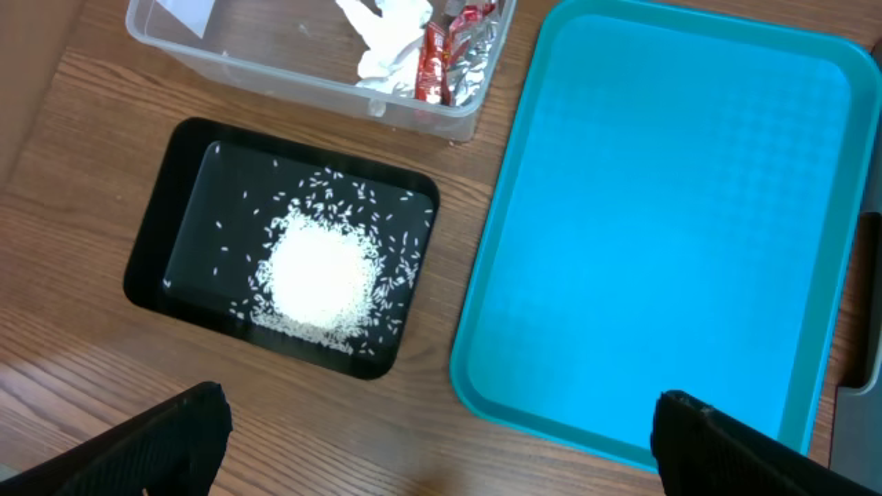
> Would the black tray seen at column 167, row 234 make it through a 0.1 meters-wide passage?
A) No B) Yes
A) No
> The black tray seen at column 167, row 234 is how far from the camera?
A) 0.205 meters B) 0.443 meters C) 0.095 meters D) 0.957 meters
B) 0.443 meters
> What is the distance between the camera and the napkin seen at column 387, row 35?
A) 0.410 meters B) 0.239 meters C) 0.702 meters
A) 0.410 meters
